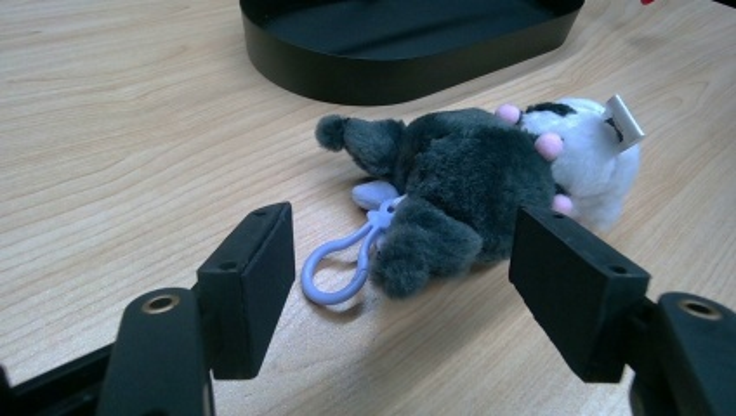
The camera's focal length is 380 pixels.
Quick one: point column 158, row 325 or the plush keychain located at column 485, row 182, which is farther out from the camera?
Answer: plush keychain located at column 485, row 182
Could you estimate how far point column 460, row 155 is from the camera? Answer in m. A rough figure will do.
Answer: 0.13
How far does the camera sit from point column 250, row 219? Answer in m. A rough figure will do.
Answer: 0.09
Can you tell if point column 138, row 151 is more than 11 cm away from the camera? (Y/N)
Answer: Y
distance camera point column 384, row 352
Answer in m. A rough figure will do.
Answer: 0.13
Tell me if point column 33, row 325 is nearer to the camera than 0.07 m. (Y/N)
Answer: N
